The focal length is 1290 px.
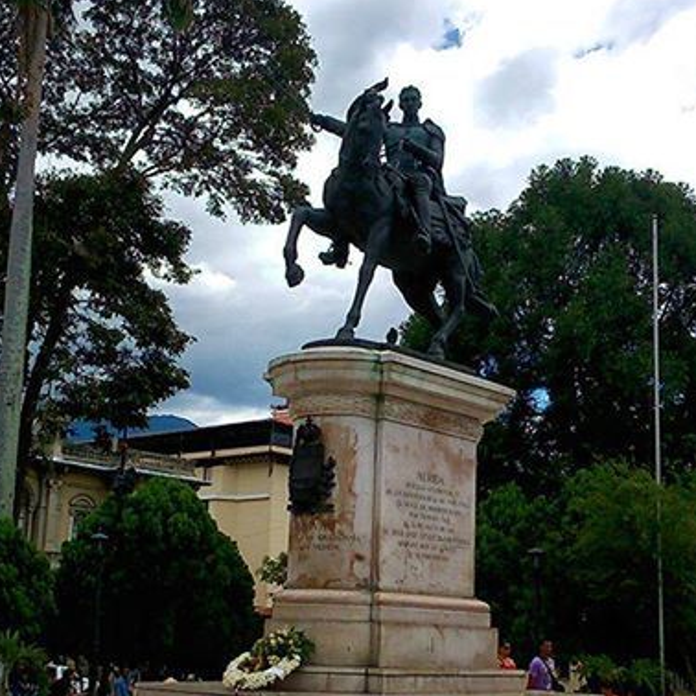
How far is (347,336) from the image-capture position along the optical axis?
38.3 feet

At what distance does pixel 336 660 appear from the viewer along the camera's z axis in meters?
10.4

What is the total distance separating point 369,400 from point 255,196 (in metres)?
17.7

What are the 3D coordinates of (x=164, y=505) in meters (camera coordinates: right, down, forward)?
(-4.46, 3.83, 31.47)

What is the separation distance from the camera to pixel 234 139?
28.3 m

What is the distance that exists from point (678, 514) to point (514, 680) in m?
12.3

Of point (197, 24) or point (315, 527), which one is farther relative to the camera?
point (197, 24)

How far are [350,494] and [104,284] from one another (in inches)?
702

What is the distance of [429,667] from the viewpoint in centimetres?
1094

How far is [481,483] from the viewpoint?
106 feet

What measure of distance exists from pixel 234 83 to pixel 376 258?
16495mm

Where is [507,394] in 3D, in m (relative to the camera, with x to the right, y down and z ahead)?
(1.57, 0.46, 12.70)

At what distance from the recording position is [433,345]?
1251 cm

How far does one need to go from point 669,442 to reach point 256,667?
22.2 m

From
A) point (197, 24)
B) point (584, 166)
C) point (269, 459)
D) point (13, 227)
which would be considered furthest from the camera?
point (269, 459)

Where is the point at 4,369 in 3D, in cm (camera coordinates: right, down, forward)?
(-630, 39, 2362)

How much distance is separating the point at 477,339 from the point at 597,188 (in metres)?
5.16

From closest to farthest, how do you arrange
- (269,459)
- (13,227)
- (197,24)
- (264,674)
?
(264,674) < (13,227) < (197,24) < (269,459)

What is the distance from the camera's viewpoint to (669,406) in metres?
31.0

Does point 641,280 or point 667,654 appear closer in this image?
point 667,654

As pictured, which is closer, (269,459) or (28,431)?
(28,431)

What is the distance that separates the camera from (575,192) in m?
32.8

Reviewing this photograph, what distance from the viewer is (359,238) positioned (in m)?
12.5
